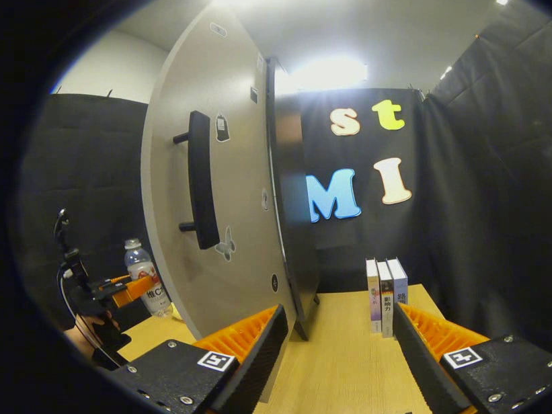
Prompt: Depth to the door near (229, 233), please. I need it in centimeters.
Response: 29.2 centimeters

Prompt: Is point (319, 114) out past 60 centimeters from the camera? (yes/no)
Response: Yes

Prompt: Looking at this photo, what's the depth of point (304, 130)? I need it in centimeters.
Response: 119.0 centimeters

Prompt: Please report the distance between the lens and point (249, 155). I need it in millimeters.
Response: 383 millimeters

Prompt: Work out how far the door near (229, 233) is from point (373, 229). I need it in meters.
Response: 0.867 meters

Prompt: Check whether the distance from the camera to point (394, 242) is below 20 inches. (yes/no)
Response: No

